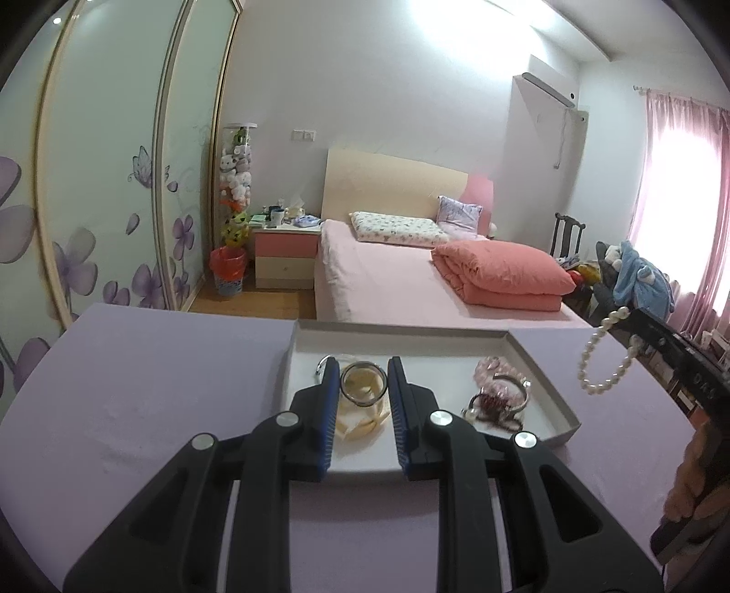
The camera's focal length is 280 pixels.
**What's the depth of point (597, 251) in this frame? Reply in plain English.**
Point (597, 251) has a depth from the camera of 1.634 meters.

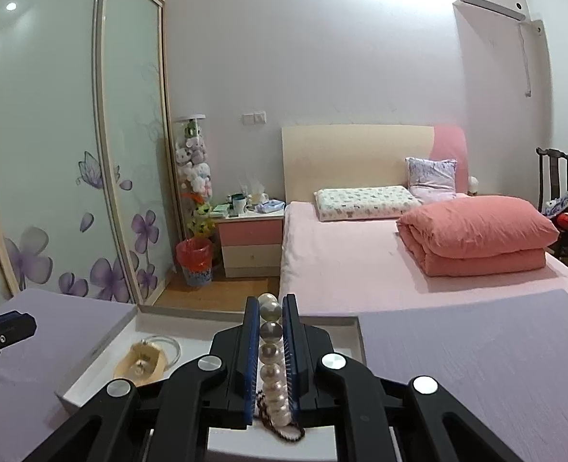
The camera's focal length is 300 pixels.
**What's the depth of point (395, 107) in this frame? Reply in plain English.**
Point (395, 107) has a depth from the camera of 2.007 meters.

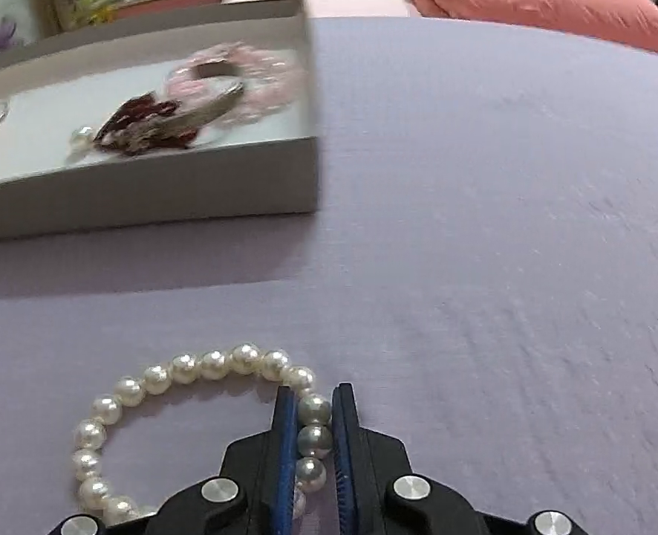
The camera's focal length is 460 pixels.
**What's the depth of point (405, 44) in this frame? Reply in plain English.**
Point (405, 44) has a depth from the camera of 0.313 meters.

